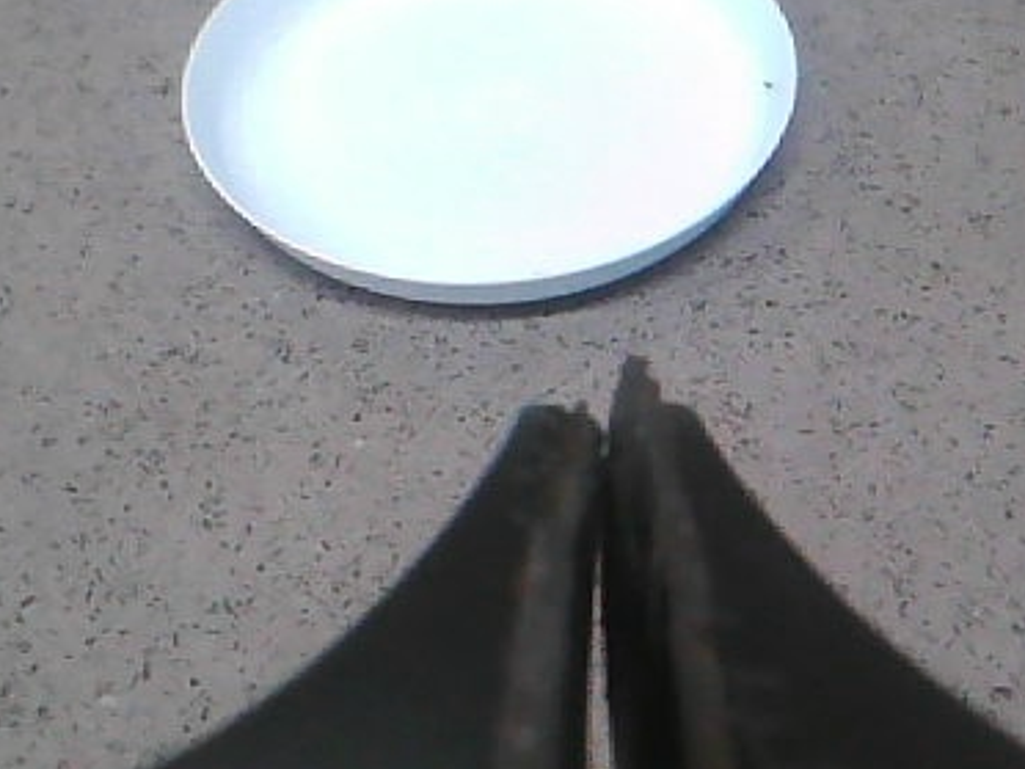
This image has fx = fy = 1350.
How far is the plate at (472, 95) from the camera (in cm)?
39.7
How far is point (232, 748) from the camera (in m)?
0.068
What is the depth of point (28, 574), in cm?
30.8
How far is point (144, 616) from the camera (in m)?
0.301
